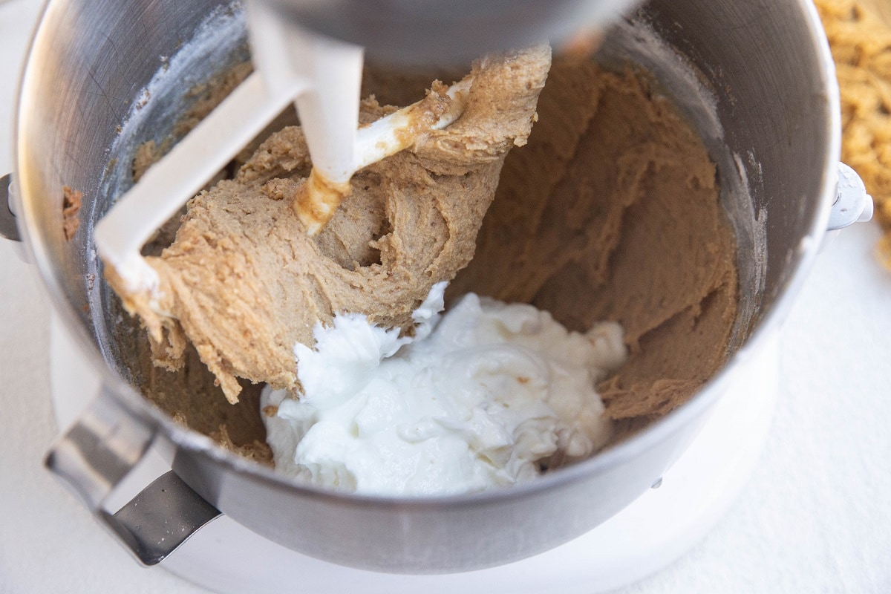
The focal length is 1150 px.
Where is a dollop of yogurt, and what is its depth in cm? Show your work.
Pixel: (442, 401)
Edges: (266, 425), (624, 358)
Size in the image = √((624 − 266)² + (425 − 358)²) = 364 px
Physical size ≈ 10.8 cm
Depth = focal length × physical size ÷ size in the image = 1150 × 10.8 ÷ 364 = 34.1 cm
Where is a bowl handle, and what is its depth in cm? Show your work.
Pixel: (110, 467)
Edges: (76, 420), (181, 543)
Size in the image = √((181 − 76)² + (543 − 420)²) = 162 px
Physical size ≈ 3.6 cm
Depth = focal length × physical size ÷ size in the image = 1150 × 3.6 ÷ 162 = 25.6 cm
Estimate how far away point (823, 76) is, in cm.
28.4
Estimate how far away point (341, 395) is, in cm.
32.6
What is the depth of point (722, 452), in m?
0.363
